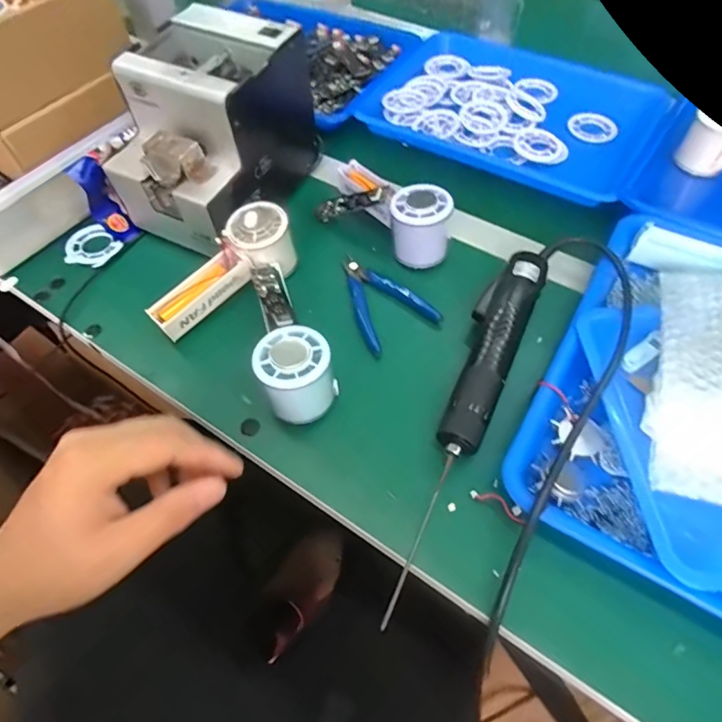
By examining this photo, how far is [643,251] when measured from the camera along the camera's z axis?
455 mm

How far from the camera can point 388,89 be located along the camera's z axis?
0.625 metres

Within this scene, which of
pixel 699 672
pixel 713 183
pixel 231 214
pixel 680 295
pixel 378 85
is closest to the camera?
pixel 699 672

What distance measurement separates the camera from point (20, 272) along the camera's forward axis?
1.602ft

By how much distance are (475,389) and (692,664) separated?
0.218 meters

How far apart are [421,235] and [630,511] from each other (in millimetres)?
303

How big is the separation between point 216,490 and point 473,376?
0.208 m

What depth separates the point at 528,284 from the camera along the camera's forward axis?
1.384 feet

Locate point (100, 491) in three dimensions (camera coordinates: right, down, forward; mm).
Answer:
(-141, 71, 259)

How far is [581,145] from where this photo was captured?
0.579m

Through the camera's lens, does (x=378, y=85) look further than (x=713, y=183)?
Yes

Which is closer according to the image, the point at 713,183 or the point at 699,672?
the point at 699,672

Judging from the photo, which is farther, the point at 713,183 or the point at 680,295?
the point at 713,183

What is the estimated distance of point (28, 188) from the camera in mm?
426

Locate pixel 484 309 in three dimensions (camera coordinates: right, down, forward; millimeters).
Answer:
(108, -45, 419)

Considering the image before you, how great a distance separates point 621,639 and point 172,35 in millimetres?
615

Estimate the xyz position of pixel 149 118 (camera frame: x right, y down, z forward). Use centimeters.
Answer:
(-19.5, -22.3, 44.1)

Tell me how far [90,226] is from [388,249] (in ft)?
1.045

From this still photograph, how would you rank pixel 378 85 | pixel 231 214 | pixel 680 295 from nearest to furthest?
pixel 680 295, pixel 231 214, pixel 378 85

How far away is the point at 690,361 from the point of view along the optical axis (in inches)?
14.06

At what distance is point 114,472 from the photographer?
0.263 m

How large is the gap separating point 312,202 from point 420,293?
6.75 inches

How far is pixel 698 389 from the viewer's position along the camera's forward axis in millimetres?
346
